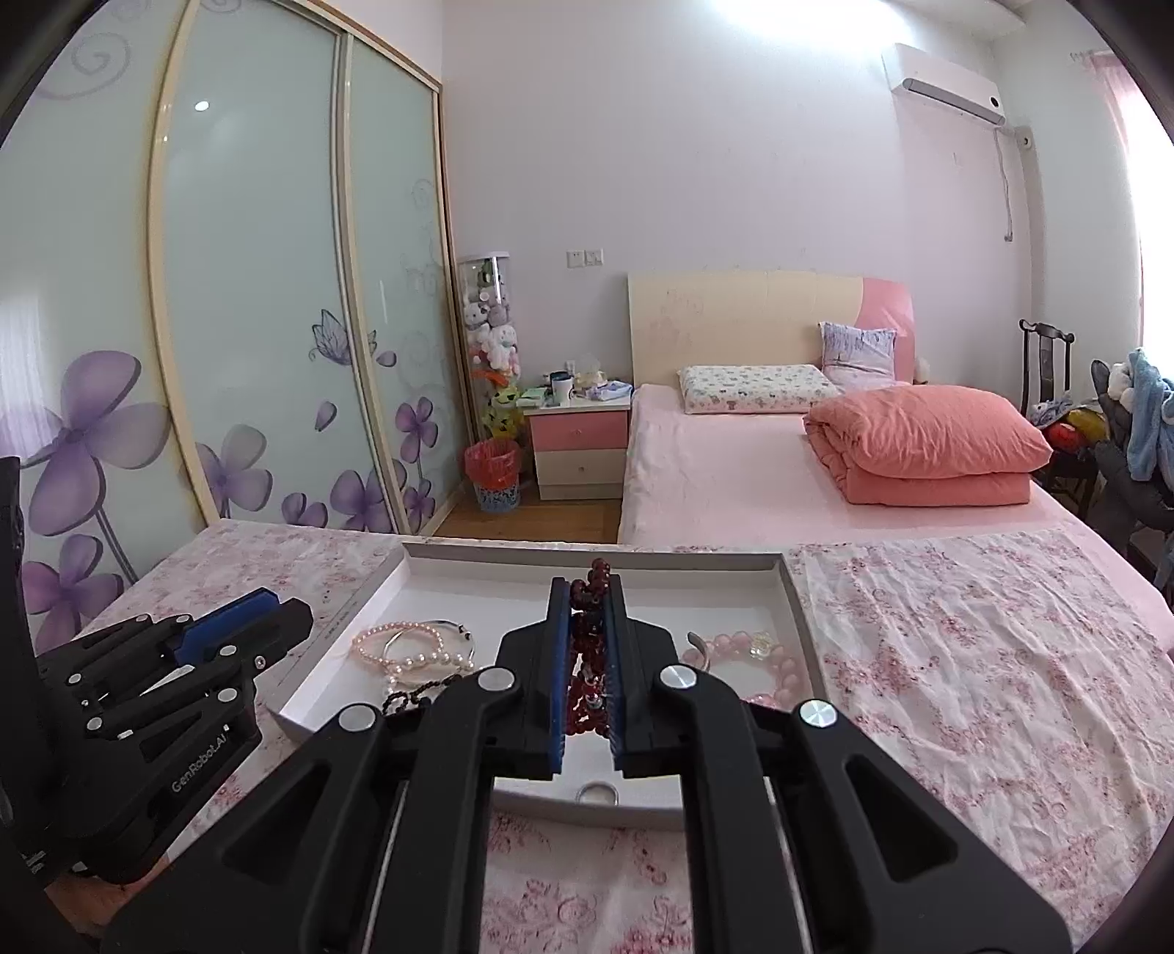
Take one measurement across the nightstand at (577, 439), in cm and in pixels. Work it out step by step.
Real size ≈ 46.6 cm
Endpoints: (577, 398), (577, 498)
Apparent size = 498 - 398 = 100 px
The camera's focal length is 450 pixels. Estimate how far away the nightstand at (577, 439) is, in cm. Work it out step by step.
Distance = focal length · real size / apparent size = 450 · 46.6 / 100 = 209.7 cm
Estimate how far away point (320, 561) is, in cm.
42.2
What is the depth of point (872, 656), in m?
0.251
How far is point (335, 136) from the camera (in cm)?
108.0
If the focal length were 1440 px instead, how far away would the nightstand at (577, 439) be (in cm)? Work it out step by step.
Distance = focal length · real size / apparent size = 1440 · 46.6 / 100 = 671.0 cm
